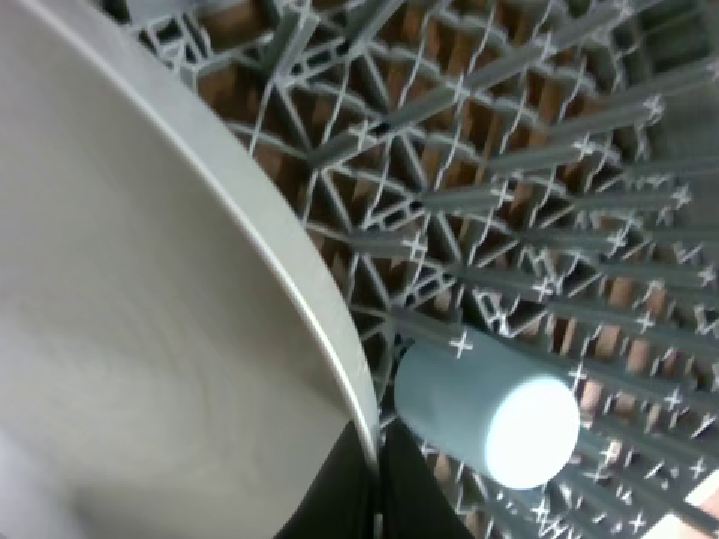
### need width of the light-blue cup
approximately 6.3 cm

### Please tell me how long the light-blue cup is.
approximately 10.5 cm

